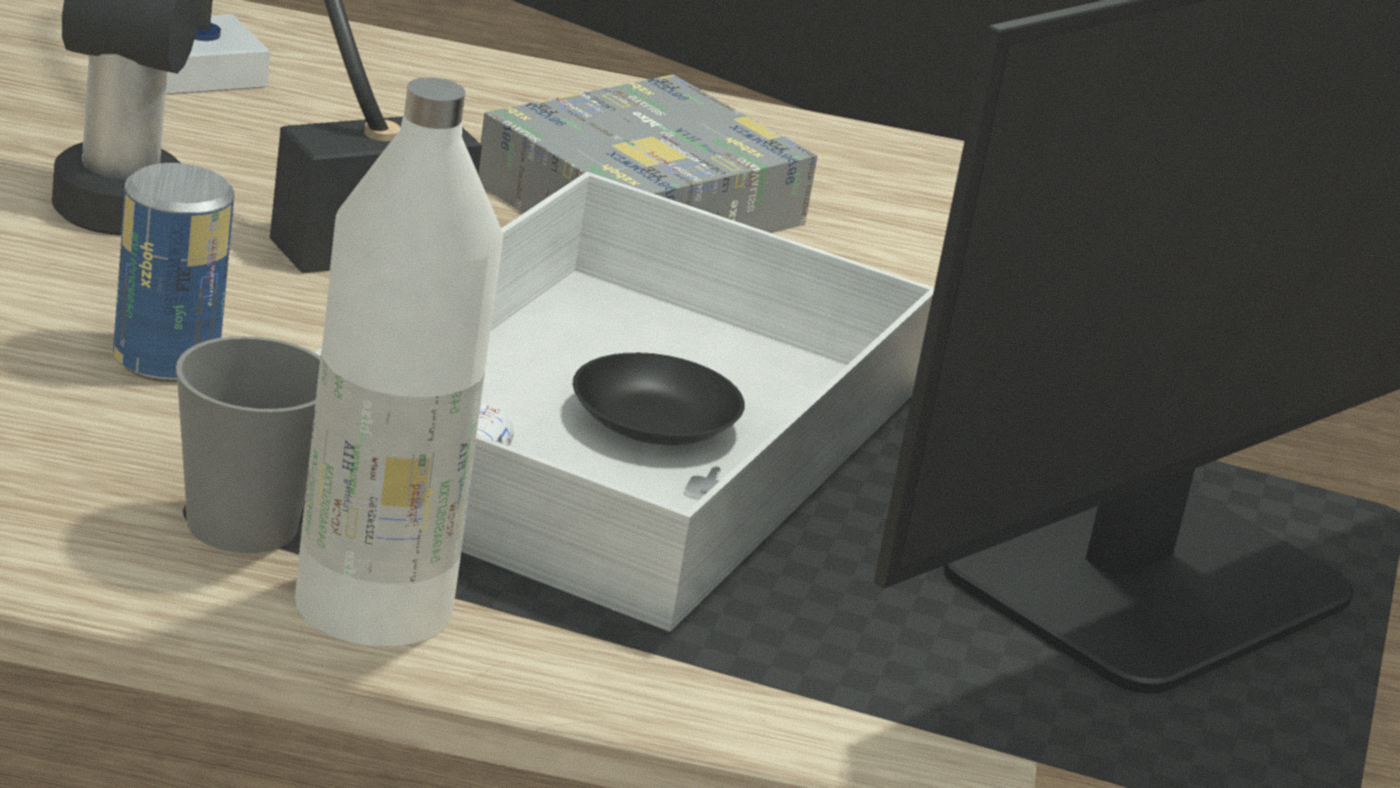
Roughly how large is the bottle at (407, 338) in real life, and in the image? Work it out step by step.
Physical size ≈ 31.7 cm
Edge pixels: (373, 645), (436, 78)
Apparent size = √((436 - 373)² + (645 - 78)²) = 570 px
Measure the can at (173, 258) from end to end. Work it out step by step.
Physical size ≈ 13.4 cm
Edge pixels: (162, 381), (182, 164)
Apparent size = √((182 - 162)² + (381 - 164)²) = 218 px
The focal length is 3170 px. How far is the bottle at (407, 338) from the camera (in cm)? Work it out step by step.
Distance from the camera = focal length · physical size / apparent size = 3170 · 31.7 / 570 = 176.3 cm
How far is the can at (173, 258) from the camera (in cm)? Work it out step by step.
Distance from the camera = focal length · physical size / apparent size = 3170 · 13.4 / 218 = 194.9 cm
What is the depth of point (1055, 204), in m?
1.658
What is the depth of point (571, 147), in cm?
223.2
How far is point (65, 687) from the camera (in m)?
3.310
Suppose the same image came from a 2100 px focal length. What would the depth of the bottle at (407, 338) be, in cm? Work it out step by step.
Distance from the camera = focal length · physical size / apparent size = 2100 · 31.7 / 570 = 116.8 cm
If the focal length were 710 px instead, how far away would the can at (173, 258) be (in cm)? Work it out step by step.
Distance from the camera = focal length · physical size / apparent size = 710 · 13.4 / 218 = 43.6 cm
